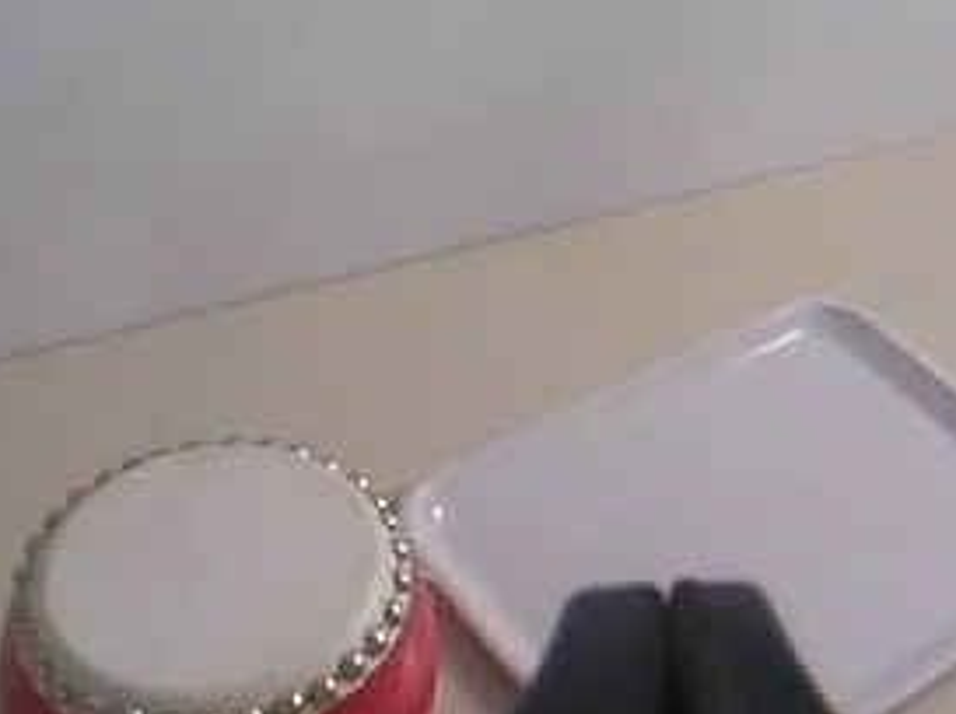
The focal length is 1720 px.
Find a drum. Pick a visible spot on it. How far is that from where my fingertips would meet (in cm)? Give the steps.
Where the fingertips would meet: pixel (672, 710), depth ≈ 12.0 cm
Drum: pixel (222, 617), depth ≈ 52.7 cm
Ahead = object depth - fingertip depth = 52.7 - 12.0 = 40.7 cm
Right of the fingertips ≈ -13.2 cm
Down from the fingertips ≈ 8.0 cm
Distance = √(ahead² + right² + down²) = √(40.7² + (-13.2)² + 8.0²) = 43.5 cm
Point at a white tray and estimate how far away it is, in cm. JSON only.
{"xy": [800, 460], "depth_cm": 74.9}
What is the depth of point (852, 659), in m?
0.67
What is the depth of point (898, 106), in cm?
93.0
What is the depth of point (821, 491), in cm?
73.5
